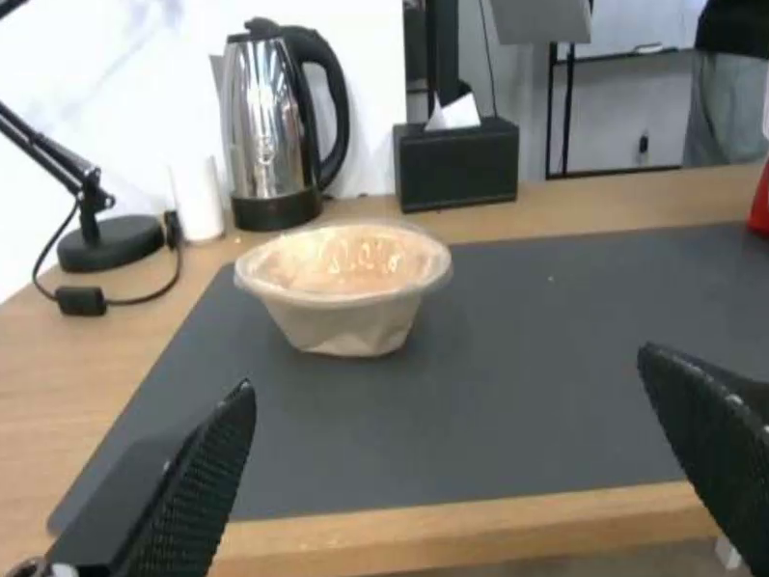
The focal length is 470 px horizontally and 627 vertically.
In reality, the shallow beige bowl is 0.16 m wide.
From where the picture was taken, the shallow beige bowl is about 0.36 m away.
